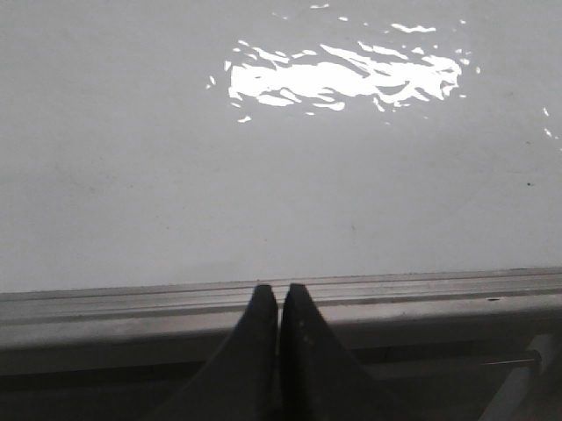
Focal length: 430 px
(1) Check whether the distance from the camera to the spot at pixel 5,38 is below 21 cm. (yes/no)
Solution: yes
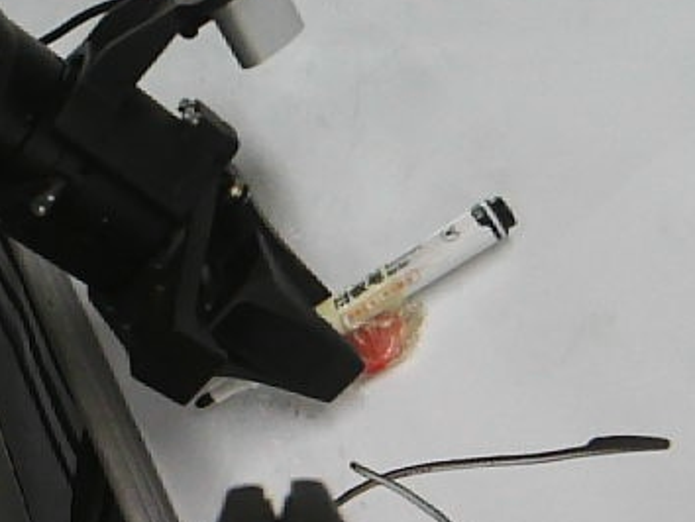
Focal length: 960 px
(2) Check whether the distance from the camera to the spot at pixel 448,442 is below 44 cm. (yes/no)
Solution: yes
